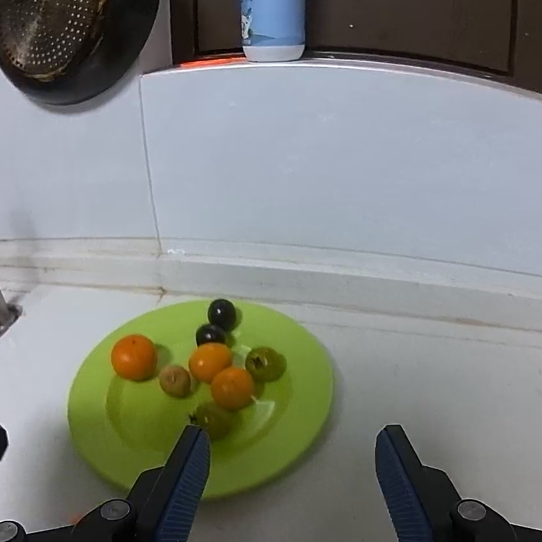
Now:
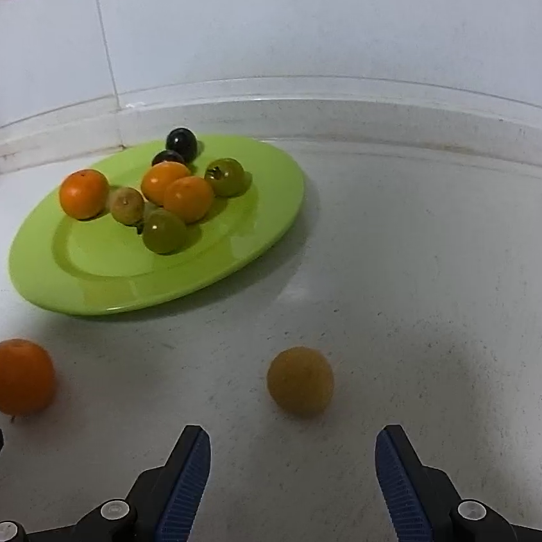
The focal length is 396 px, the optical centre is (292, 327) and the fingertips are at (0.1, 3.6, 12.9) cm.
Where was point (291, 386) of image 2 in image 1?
out of view
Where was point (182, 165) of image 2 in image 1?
[225, 346]
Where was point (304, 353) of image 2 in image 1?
out of view
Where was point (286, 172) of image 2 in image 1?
[316, 360]
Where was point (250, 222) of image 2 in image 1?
[284, 419]
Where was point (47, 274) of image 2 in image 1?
[103, 437]
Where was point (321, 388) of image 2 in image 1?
out of view
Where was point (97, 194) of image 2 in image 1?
[146, 363]
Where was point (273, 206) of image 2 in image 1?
[305, 404]
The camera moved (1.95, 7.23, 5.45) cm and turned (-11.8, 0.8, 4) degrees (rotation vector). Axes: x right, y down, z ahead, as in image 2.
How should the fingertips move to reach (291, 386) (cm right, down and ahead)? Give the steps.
Same point in image 1: out of view, so can't triangulate
Depth by eye ≈ 15.2 cm
Right of the camera = (x − centre x) × depth ÷ focal length = (291 − 292) × 15.2 ÷ 396 = 0.0 cm
Down from the camera = (y − centre y) × depth ÷ focal length = (386 − 327) × 15.2 ÷ 396 = 2.3 cm
From the fingertips = (right, down, depth) − fingertips = (0.0, 2.3, 15.2) − (0.1, 3.6, 12.9) = (-0.1, -1.3, 2.3) cm
If I closed now, would that point be between the fingertips? no
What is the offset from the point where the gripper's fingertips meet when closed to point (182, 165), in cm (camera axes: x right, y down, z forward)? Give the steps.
Same point in image 1: (225, 346)
Lens distortion: too large to triangulate
Depth by eye ≈ 26.0 cm
Right of the camera ≈ -7.9 cm
Down from the camera ≈ -11.7 cm
From the fingertips = (right, down, depth) − fingertips = (-7.9, -11.7, 26.0) − (0.1, 3.6, 12.9) = (-8.0, -15.3, 13.1) cm
If I closed now, would that point be between the fingertips? no
